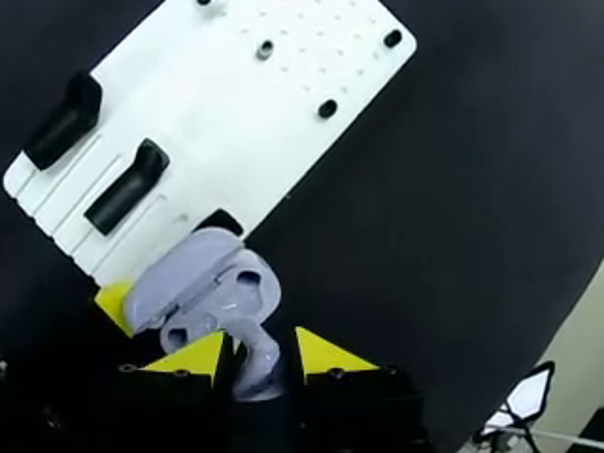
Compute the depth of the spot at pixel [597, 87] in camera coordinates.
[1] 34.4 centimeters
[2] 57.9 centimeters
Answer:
1
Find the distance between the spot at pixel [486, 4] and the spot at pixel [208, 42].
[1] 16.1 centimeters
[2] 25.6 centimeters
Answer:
2
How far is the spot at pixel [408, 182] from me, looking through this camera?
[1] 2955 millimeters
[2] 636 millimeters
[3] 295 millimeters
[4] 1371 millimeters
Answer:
3
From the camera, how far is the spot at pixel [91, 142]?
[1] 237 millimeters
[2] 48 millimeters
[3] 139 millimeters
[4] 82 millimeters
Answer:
1
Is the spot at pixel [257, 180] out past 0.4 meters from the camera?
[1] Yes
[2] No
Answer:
2
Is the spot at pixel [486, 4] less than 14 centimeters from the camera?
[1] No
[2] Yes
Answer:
1
